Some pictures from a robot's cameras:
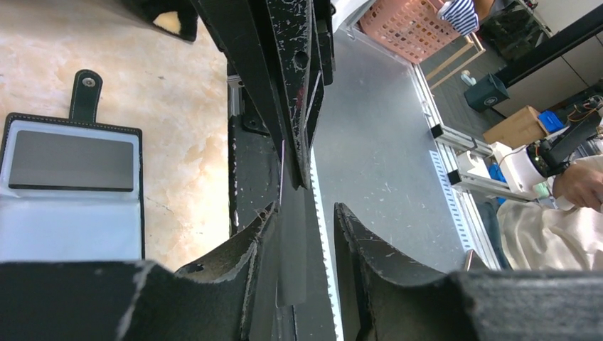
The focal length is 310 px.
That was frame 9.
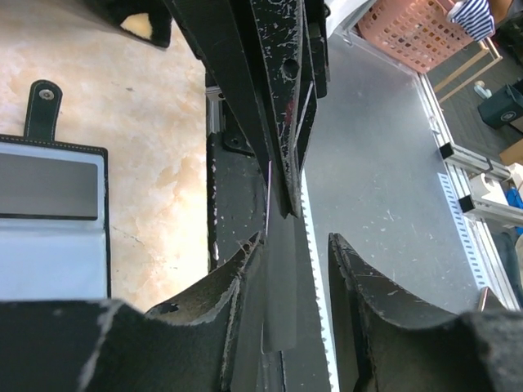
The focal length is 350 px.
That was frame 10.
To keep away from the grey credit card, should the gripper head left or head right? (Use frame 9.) right
